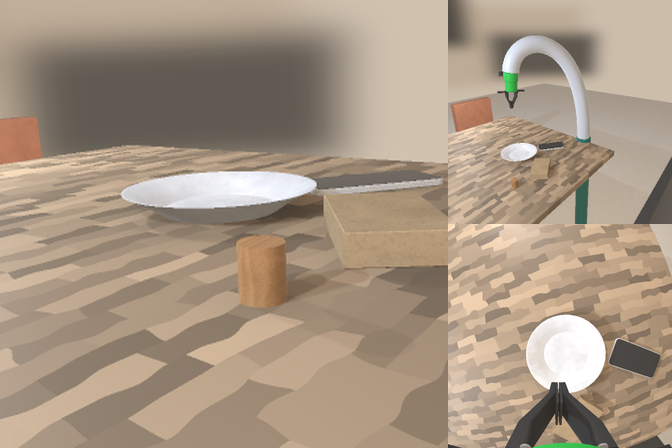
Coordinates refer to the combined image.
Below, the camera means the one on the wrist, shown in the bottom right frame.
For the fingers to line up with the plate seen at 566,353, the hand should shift 1.1 in right.
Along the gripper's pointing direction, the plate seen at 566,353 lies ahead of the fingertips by 10.3 in.
